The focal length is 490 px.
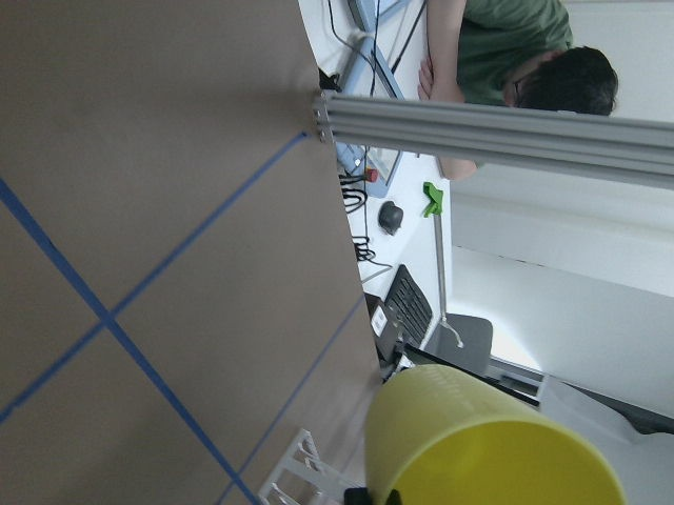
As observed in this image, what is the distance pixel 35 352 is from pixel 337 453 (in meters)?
0.77

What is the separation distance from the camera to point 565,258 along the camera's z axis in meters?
2.34

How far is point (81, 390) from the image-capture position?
457 mm

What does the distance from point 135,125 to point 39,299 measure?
0.558 feet

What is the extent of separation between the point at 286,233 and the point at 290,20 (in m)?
0.27

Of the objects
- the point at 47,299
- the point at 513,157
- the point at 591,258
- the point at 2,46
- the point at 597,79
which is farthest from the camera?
the point at 591,258

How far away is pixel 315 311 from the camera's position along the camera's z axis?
2.643ft

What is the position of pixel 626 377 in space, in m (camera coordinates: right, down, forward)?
(1.529, 0.647, 2.589)

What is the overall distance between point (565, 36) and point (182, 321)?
1.17 metres

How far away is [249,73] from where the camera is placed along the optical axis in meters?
0.55

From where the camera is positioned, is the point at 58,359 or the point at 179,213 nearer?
the point at 58,359

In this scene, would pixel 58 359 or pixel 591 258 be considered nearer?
pixel 58 359

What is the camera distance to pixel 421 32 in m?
1.12

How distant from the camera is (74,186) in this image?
15.94 inches

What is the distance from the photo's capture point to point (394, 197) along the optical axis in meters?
1.22

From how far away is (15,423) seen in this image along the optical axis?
0.41 metres

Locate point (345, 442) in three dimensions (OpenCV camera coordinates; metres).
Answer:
(0.018, 0.410, 1.073)

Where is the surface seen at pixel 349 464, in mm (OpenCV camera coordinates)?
(27, 481, 1126)

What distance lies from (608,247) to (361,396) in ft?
5.87

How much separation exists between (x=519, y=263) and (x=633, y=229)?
566 mm

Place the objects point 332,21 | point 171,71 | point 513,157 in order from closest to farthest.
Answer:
1. point 171,71
2. point 513,157
3. point 332,21

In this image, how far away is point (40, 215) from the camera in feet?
1.27

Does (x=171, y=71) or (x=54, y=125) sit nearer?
(x=54, y=125)
